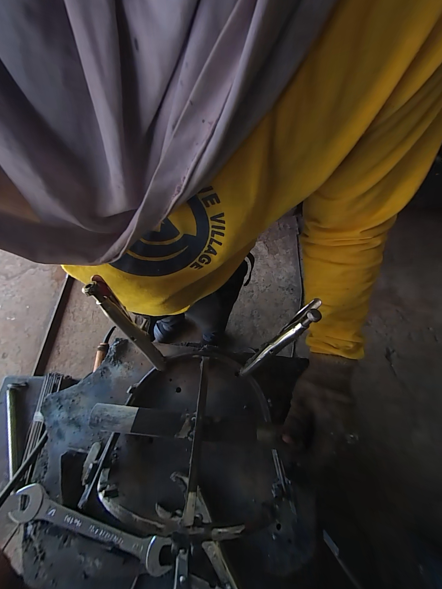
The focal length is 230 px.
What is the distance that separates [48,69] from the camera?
11.8cm

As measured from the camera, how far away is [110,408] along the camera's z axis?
0.31 metres

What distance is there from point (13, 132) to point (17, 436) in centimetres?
76.0

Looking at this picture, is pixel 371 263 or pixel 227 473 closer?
pixel 371 263

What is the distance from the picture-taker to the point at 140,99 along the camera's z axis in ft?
0.43

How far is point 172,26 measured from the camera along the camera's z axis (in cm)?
10.1

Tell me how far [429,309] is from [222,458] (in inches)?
67.14

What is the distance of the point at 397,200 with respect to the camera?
0.25 meters

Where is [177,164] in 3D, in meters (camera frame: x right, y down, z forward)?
(-0.028, -0.085, 0.146)

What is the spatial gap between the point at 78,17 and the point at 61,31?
0.66 inches

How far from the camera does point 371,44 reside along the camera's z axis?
4.90 inches

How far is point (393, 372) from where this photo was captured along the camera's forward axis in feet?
3.93

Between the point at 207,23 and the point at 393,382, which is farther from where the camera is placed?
the point at 393,382

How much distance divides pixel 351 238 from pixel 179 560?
0.46 m

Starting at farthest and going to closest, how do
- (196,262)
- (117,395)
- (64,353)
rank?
(64,353)
(117,395)
(196,262)

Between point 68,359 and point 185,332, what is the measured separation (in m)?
0.60

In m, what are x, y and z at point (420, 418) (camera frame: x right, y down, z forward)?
(0.952, 0.592, 1.096)

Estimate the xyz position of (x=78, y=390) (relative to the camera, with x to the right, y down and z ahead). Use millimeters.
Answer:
(-223, 150, 354)

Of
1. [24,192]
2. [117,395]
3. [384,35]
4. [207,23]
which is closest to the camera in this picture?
[207,23]

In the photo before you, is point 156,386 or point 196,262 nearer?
point 196,262

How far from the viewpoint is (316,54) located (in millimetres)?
123

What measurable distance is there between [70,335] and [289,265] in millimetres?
1310

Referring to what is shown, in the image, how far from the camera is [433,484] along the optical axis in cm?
102.3
